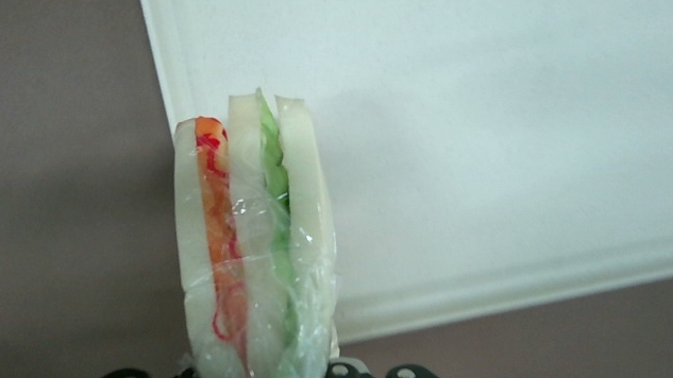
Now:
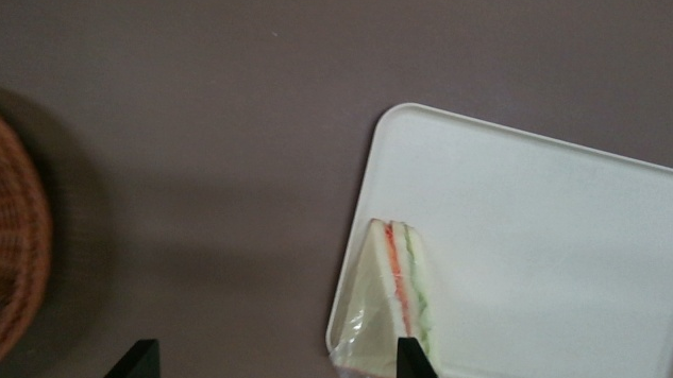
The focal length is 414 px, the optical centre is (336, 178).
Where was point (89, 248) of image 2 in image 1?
out of view
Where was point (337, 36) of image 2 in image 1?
out of view
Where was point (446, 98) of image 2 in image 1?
out of view
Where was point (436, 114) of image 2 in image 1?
out of view
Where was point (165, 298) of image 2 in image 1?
out of view
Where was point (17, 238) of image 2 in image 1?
out of view
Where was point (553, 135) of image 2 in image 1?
out of view
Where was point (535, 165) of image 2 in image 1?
out of view
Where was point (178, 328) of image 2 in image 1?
out of view
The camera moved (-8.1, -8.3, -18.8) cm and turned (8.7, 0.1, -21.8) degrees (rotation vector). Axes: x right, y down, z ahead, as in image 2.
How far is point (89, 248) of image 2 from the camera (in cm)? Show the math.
Match in image 1: out of view, so can't triangulate
Depth by eye ~ 37.7 cm
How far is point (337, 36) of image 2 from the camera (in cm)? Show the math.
Match in image 1: out of view, so can't triangulate
Depth by eye ~ 38.5 cm
